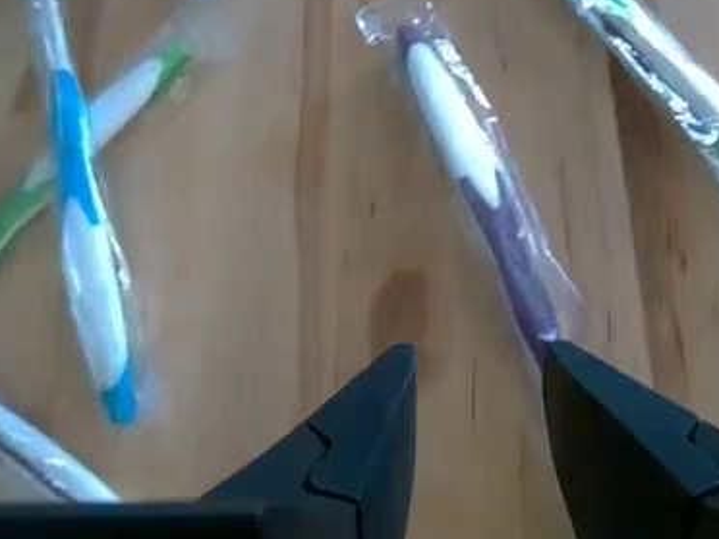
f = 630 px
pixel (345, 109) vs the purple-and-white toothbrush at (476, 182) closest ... purple-and-white toothbrush at (476, 182)
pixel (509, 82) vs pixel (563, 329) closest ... pixel (563, 329)
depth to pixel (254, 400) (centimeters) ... 18
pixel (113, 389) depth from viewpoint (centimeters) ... 19
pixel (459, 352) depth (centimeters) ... 17
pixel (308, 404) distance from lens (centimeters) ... 17
